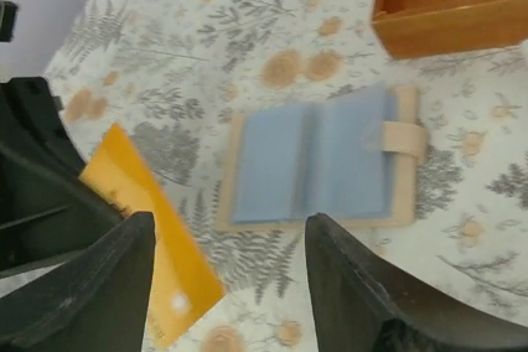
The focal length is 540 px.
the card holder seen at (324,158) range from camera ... 39 cm.
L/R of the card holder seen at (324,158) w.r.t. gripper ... Right.
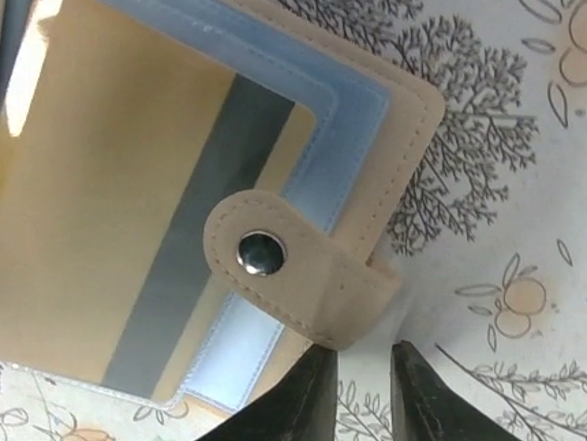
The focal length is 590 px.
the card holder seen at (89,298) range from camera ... 13 cm.
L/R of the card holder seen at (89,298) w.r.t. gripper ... Left.
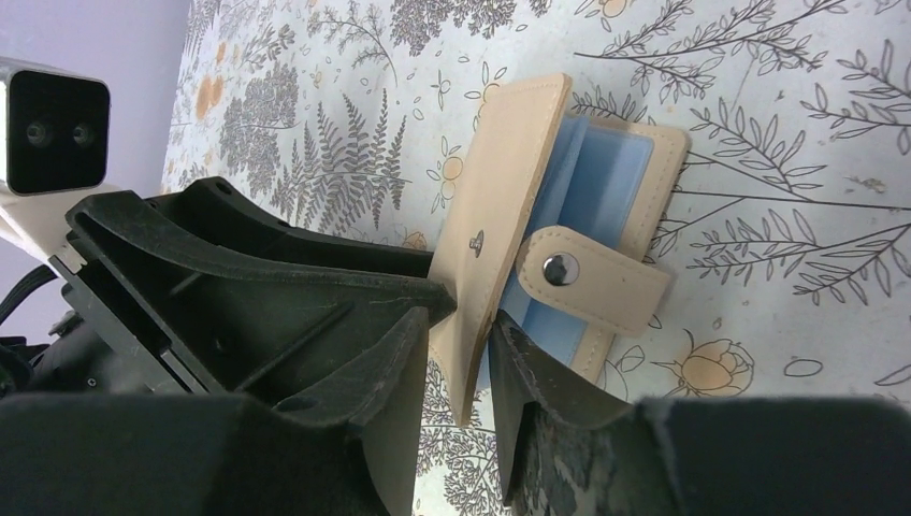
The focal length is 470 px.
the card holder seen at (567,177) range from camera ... 15 cm.
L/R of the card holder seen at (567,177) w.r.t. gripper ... Right.
